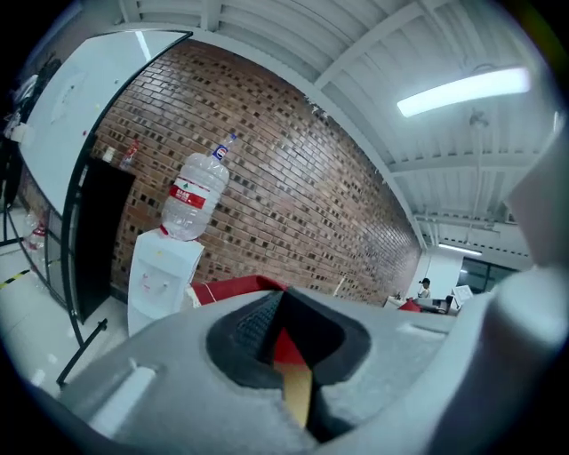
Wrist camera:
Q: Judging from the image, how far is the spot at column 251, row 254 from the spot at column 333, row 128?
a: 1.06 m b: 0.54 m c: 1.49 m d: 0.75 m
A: c
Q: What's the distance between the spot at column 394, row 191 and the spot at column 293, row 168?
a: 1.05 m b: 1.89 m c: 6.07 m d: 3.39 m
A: b
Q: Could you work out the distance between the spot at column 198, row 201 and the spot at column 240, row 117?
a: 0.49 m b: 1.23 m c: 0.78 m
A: c
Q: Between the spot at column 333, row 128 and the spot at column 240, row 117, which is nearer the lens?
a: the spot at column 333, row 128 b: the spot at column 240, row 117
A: b
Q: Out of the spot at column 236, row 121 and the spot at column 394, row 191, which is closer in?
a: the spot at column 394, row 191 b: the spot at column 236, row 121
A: b
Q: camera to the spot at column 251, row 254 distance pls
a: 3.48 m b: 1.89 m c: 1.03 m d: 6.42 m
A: c
